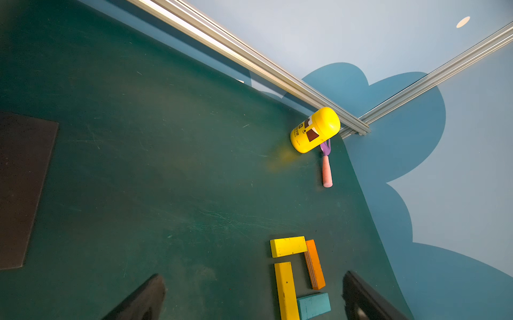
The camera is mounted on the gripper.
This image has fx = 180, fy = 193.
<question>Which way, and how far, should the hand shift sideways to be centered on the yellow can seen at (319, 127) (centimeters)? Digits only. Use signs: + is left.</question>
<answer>-15.5</answer>
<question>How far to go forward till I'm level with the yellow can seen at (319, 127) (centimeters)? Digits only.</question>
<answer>35.5</answer>
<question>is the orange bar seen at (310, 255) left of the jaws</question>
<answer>No</answer>
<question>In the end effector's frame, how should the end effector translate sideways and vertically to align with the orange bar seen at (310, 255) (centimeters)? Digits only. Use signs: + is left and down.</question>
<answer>(-11.5, 21.7)</answer>
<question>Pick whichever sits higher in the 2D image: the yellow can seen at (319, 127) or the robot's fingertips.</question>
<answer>The yellow can seen at (319, 127)</answer>
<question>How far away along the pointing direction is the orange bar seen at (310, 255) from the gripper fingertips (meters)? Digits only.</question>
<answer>0.187</answer>
